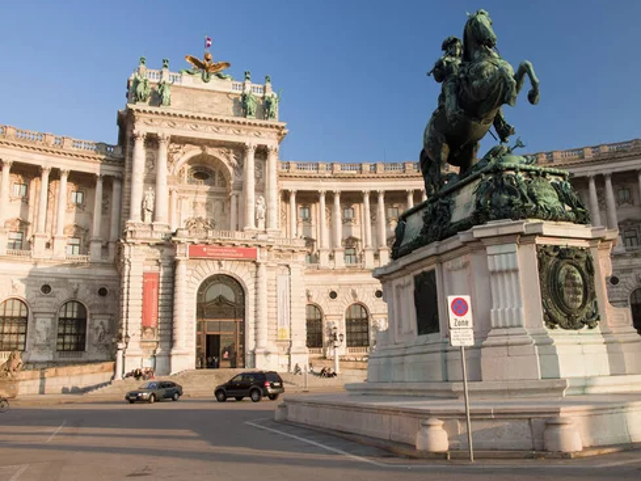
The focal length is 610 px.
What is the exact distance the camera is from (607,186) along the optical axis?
56203mm

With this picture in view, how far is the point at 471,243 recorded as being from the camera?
11629 millimetres

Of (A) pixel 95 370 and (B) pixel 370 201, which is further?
(B) pixel 370 201

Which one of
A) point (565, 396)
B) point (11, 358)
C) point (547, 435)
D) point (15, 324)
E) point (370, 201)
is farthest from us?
point (370, 201)

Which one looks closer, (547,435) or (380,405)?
(547,435)

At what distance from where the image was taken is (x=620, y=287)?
52254mm

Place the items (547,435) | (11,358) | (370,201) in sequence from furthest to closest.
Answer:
(370,201) > (11,358) > (547,435)

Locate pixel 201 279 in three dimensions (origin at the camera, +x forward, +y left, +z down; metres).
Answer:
(46.52, 9.04, 2.98)

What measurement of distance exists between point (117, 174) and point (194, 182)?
7.14m

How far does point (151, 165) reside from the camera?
51.6 meters

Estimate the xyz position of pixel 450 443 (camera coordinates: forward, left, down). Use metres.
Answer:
(8.99, -1.93, 3.01)

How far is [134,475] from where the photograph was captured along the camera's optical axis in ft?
30.8

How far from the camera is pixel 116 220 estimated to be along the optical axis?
5523 centimetres

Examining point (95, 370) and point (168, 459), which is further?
point (95, 370)

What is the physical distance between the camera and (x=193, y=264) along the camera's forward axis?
46.5 metres

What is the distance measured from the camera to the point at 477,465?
831cm

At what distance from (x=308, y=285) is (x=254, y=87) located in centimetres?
1902

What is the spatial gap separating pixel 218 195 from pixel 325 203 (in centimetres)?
1238

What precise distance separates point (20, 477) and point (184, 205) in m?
45.9

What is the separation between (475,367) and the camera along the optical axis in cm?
1104

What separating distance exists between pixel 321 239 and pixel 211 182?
12.5 metres

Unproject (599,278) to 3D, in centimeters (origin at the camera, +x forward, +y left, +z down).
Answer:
(1186, -553, 75)

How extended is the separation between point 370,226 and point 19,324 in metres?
32.7
